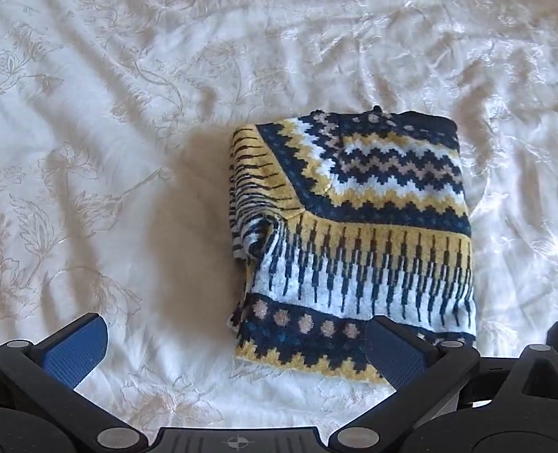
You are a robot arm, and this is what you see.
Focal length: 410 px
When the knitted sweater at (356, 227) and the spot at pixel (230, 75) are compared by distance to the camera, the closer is the knitted sweater at (356, 227).
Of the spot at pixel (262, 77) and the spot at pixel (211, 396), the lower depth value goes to the spot at pixel (211, 396).
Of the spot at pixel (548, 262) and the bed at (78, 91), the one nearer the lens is the spot at pixel (548, 262).
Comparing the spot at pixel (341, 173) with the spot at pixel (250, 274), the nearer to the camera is the spot at pixel (250, 274).
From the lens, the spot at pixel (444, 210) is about 333 mm away.
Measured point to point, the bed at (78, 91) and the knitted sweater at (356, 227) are 328 mm apart.
